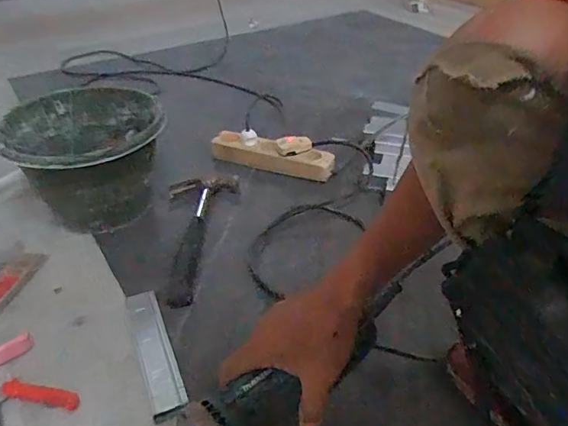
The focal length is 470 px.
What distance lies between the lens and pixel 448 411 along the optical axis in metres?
0.507

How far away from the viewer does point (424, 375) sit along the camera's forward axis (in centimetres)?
53.1

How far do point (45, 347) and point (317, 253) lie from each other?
0.387 meters

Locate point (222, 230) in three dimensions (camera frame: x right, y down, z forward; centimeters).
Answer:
(-10.1, 2.8, 77.5)

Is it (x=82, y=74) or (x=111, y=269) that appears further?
(x=82, y=74)

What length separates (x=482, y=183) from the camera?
25.9 cm

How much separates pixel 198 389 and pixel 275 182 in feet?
1.434

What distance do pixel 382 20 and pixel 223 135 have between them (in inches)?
40.67

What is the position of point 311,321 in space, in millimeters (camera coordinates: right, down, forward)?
(24, 95, 413)

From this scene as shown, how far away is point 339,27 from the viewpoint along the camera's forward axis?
1.602 meters

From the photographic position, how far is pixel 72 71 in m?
1.229

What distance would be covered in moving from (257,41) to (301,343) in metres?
1.318

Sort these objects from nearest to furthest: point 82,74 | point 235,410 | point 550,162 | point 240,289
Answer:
point 550,162
point 235,410
point 240,289
point 82,74

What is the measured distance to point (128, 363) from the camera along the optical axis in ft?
1.832

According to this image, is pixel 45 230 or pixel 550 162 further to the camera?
pixel 45 230

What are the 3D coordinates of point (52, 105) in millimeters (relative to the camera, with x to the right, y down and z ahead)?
(-382, -177, 777)

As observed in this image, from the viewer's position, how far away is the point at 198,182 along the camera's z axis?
0.854 meters

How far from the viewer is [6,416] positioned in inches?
20.21

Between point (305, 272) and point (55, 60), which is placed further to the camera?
point (55, 60)

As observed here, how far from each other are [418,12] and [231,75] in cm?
93.2

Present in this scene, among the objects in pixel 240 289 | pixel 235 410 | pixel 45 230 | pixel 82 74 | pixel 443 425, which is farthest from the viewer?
pixel 82 74

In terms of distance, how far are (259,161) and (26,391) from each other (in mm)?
529

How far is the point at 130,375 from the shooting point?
1.787ft
